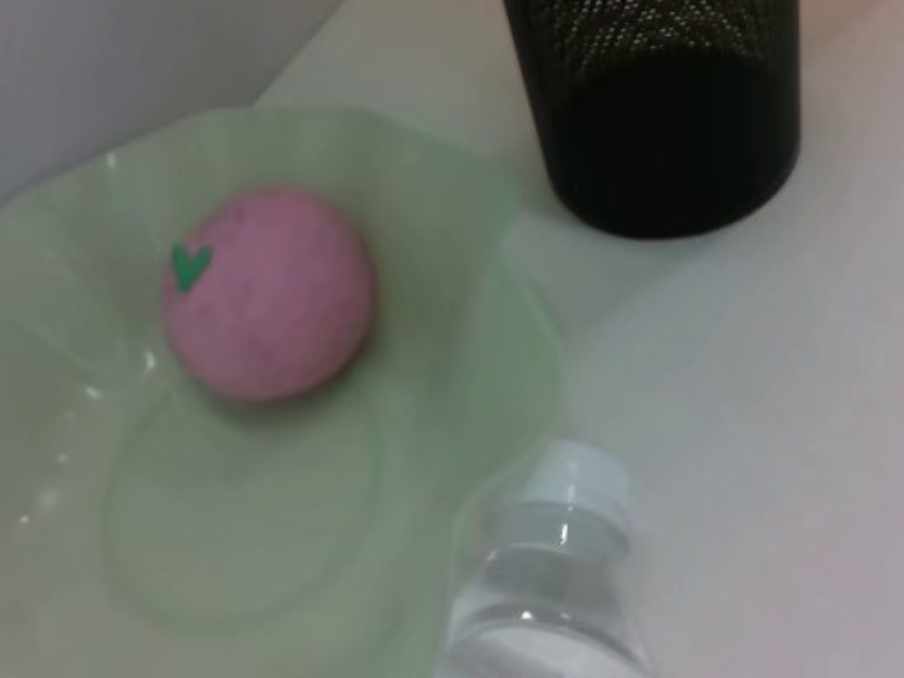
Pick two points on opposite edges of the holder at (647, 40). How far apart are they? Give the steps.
True size ≈ 7.8 cm
Opposite edges: (514, 44), (799, 44)
Apparent size = 799 - 514 = 285 px
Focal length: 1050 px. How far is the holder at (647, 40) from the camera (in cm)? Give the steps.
Depth = focal length * true size / apparent size = 1050 * 7.8 / 285 = 28.7 cm
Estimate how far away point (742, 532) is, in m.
0.261
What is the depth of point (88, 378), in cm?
35.4
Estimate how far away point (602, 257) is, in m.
0.326
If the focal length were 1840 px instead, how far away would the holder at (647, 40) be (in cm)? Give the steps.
Depth = focal length * true size / apparent size = 1840 * 7.8 / 285 = 50.4 cm
